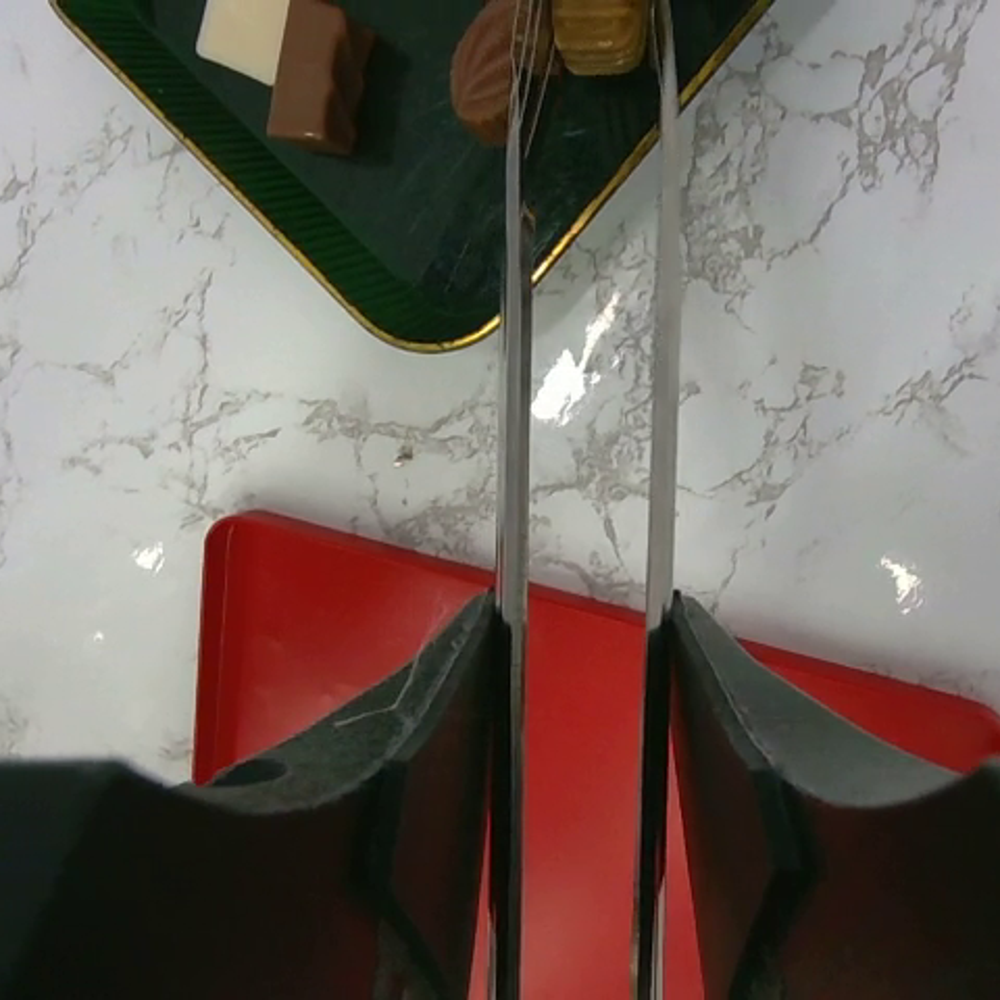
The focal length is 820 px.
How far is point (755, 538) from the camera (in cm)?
22.3
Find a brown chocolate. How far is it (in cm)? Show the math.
Position in the image: (326, 46)
Endpoints: (277, 67), (363, 83)
Span in the image = sqrt((363 - 277)^2 + (83 - 67)^2) = 87 px
True span ≈ 2.2 cm
Distance = focal length * true span / span in the image = 820 * 2.2 / 87 = 20.7 cm
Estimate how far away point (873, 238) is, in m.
0.20
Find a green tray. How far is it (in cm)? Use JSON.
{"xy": [394, 223], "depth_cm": 23.3}
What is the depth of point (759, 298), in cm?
21.1
